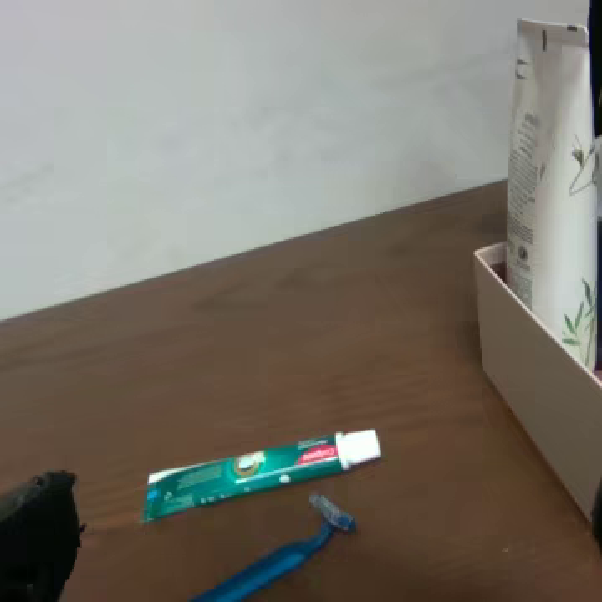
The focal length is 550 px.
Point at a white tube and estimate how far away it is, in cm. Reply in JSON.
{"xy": [552, 141], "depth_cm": 23.5}
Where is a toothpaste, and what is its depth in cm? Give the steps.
Location: (184, 487)
Edges: (145, 498), (377, 439)
Apparent size = sqrt((377 - 145)^2 + (498 - 439)^2) = 239 px
True size: about 14.4 cm
Distance = focal length * true size / apparent size = 550 * 14.4 / 239 = 33.1 cm
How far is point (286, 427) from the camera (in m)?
0.362
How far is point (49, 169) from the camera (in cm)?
53.4
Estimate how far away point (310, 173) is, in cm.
59.2
